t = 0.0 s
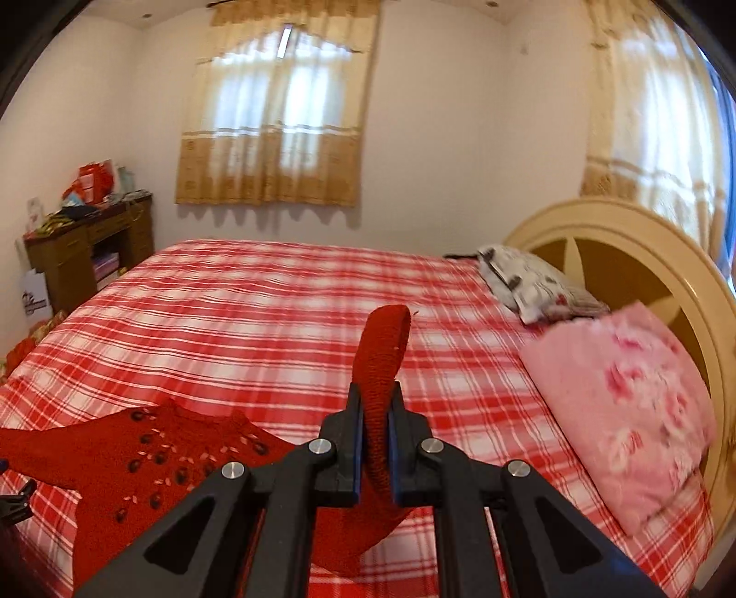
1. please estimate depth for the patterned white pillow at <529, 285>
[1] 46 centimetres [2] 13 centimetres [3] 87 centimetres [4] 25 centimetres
3
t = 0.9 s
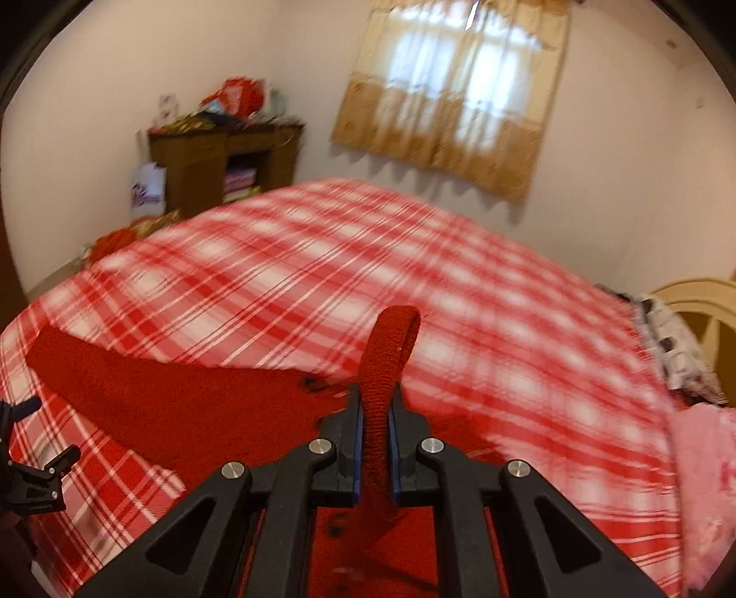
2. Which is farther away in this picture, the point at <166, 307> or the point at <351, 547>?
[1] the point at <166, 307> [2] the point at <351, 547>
1
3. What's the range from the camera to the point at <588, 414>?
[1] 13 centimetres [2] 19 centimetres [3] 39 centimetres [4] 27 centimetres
3
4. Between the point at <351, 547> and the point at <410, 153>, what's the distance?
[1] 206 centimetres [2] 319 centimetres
1
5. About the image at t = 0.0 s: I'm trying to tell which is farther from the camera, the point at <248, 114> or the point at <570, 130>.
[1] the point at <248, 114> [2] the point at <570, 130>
1
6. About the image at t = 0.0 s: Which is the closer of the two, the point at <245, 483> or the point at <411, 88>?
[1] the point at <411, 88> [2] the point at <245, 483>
2
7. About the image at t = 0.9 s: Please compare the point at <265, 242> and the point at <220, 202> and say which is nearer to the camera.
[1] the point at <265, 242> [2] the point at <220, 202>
1
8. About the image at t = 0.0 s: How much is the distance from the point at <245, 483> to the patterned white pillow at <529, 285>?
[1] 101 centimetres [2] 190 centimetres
1
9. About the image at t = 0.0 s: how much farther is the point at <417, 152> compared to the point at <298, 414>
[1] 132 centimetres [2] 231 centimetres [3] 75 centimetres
1
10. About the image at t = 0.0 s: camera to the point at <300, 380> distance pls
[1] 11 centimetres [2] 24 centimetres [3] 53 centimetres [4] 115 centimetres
3
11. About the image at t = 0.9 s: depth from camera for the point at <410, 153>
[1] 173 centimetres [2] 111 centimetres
1
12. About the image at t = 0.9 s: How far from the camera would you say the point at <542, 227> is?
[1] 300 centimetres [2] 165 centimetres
2
